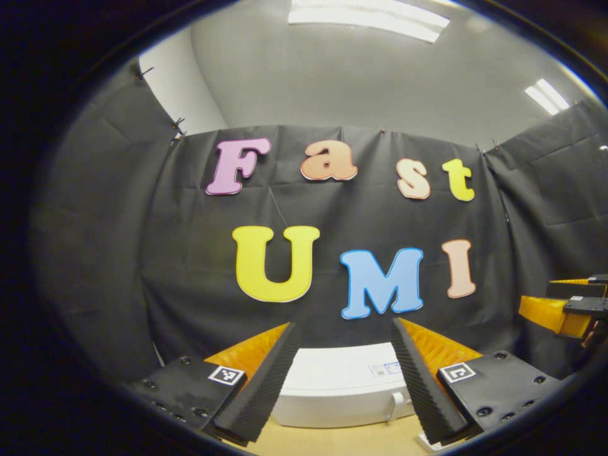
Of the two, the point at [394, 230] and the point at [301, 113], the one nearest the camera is the point at [394, 230].
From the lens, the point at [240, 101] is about 76.4 in away.
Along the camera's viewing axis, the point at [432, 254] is 30.0 in out.
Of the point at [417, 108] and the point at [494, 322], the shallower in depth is the point at [494, 322].
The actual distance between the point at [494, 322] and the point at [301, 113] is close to 112.9 in.
